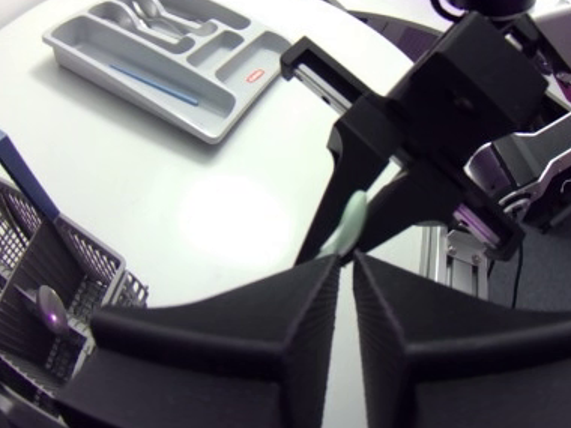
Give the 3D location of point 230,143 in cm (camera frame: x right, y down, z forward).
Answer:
(-7.3, -9.0, 43.3)

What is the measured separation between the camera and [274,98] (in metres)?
0.50

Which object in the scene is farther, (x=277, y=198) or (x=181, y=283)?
(x=277, y=198)

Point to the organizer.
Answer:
[166, 42]

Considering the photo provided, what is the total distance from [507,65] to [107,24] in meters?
0.54

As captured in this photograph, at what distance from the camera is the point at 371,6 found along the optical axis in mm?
844

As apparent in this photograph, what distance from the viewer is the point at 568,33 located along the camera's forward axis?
0.13m

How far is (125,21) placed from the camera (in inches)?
18.73

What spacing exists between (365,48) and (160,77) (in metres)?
0.45

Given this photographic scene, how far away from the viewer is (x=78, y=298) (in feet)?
0.92

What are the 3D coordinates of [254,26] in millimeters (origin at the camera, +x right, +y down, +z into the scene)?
(-65, -322, 528)

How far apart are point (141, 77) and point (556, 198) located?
6.124ft

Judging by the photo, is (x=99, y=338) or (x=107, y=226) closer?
(x=99, y=338)

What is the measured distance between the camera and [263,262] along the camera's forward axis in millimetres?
360

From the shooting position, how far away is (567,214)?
1.41m

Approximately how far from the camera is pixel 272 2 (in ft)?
2.26

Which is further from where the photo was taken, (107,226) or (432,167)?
(107,226)

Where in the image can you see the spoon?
[350,215]

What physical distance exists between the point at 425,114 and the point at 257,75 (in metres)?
0.43
